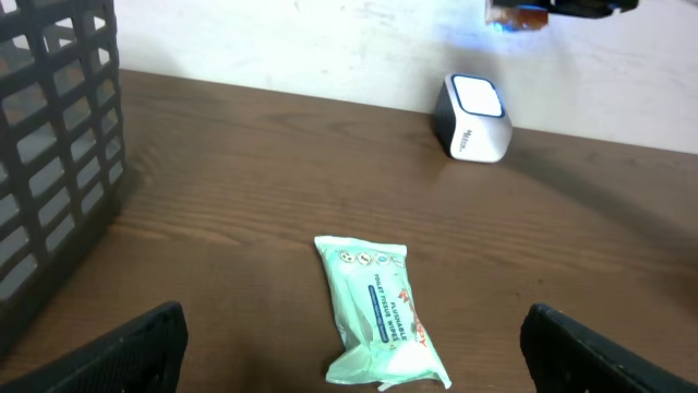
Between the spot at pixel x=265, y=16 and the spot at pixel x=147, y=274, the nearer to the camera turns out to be the spot at pixel x=147, y=274.
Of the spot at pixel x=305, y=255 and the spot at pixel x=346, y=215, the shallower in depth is the spot at pixel x=305, y=255.
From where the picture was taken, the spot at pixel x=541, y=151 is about 584 mm away.
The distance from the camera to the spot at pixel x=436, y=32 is 544 mm.
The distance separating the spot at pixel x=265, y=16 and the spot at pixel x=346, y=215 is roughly 343 mm.
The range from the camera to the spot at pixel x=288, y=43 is 542 mm.
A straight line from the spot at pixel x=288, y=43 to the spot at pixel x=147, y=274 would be 405 mm long.
